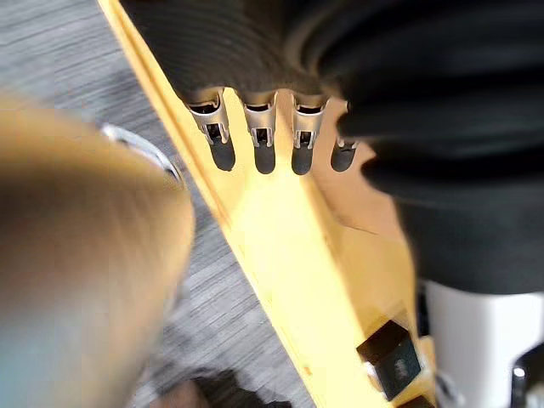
Pixel (375,109) sits 6.3 centimetres from the camera.
Looking through the camera, pixel (63,367) is about 7.7 centimetres away.
The real-world distance between pixel (63,367) and pixel (127,113) is approximately 52.6 centimetres.
From where the picture was taken, pixel (43,332) is about 7.4 centimetres away.
Between pixel (209,71) and pixel (244,99), the one lying at greater depth is pixel (244,99).
The direct distance between pixel (43,332) and pixel (259,42) works out to 10.3 centimetres.
